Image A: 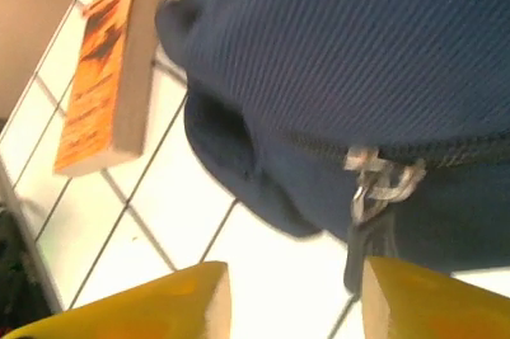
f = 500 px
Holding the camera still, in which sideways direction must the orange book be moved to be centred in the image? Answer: right
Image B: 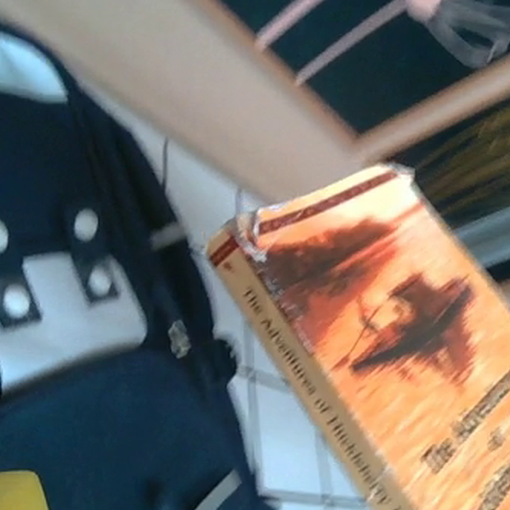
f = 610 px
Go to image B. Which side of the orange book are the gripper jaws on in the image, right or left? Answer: left
